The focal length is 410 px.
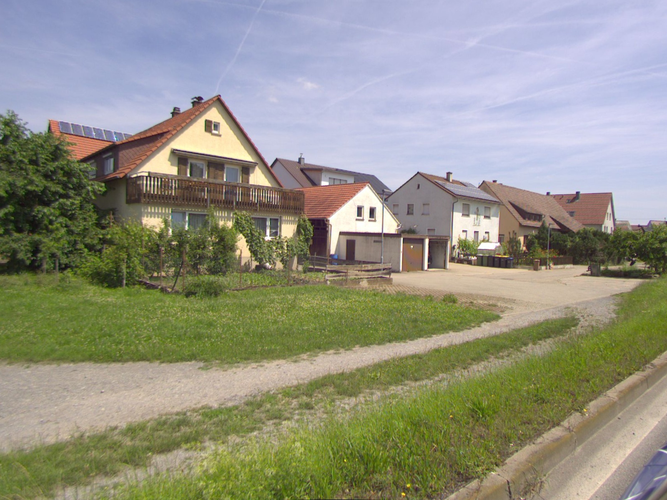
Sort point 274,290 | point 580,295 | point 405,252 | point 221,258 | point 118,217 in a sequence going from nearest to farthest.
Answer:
1. point 274,290
2. point 580,295
3. point 221,258
4. point 118,217
5. point 405,252

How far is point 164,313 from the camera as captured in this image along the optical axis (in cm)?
937

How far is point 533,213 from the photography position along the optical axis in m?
55.9

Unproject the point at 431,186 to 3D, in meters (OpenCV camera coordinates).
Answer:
(10.53, -6.53, 44.13)

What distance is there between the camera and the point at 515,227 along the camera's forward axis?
176 feet

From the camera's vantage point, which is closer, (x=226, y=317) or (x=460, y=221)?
(x=226, y=317)

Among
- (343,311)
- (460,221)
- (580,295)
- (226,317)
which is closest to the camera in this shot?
(226,317)

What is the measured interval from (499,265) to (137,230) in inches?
1249

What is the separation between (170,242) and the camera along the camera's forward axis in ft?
63.6

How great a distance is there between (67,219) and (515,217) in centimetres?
5011

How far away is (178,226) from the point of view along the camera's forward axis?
59.1 ft

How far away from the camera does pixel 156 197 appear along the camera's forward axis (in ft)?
61.2

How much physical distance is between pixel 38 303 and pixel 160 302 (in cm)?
278

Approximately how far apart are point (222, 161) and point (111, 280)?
10.9 meters

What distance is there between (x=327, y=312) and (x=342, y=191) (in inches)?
989

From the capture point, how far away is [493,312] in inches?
441

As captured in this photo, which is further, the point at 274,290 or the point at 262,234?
the point at 262,234

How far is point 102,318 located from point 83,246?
492 inches

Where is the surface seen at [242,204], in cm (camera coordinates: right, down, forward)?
(-475, -227, 2162)

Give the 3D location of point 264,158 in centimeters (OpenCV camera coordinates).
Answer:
(-411, -524, 2472)

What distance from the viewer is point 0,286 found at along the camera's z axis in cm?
1334

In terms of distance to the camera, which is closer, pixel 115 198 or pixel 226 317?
pixel 226 317

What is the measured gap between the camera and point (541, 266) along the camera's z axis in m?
37.0
